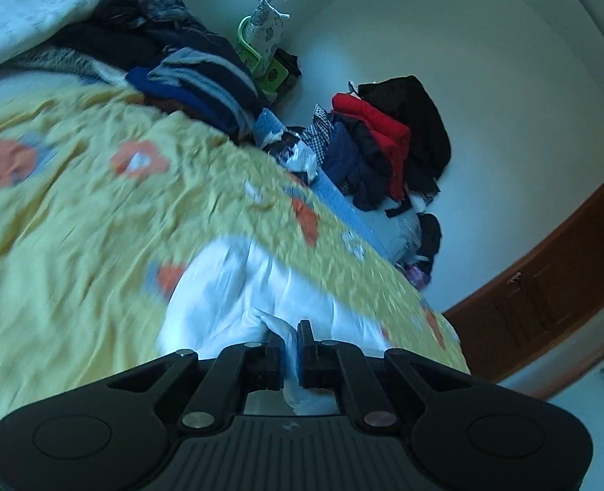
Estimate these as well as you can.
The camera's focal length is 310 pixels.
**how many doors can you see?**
just one

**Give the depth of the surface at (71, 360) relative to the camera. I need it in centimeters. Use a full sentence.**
From where the picture was taken, the surface at (71, 360) is about 19.1 centimetres away.

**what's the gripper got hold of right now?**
It's gripping a piece of white fabric between its jaws.

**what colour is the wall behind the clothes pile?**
The wall is white, with a bluish tint in this light.

